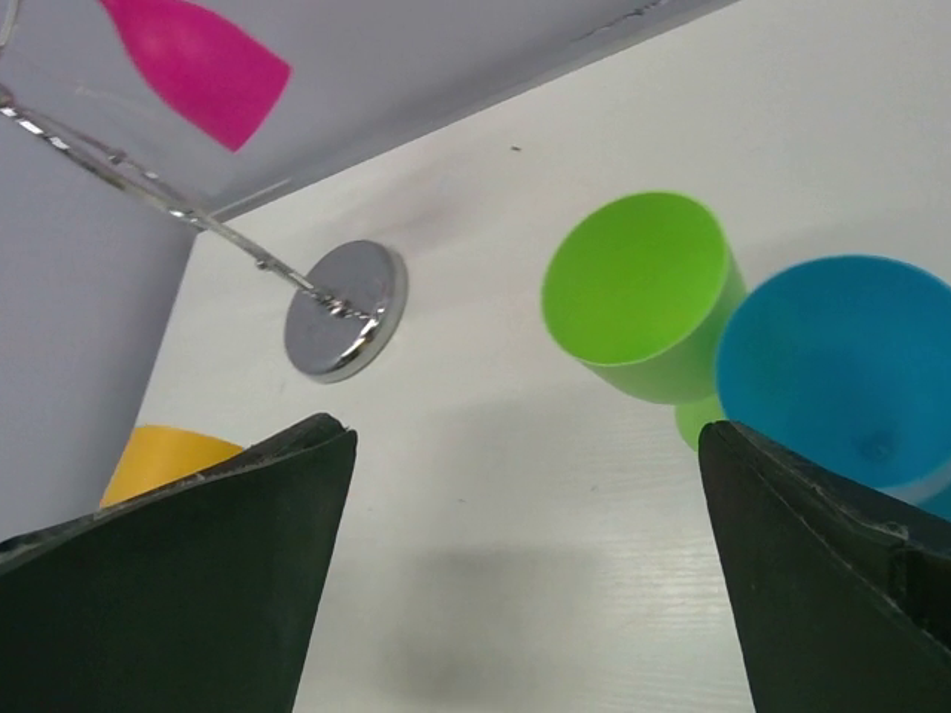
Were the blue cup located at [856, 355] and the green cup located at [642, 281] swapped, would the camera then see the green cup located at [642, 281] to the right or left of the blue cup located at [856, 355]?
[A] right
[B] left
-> [A] right
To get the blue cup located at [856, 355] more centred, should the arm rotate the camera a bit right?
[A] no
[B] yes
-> [B] yes
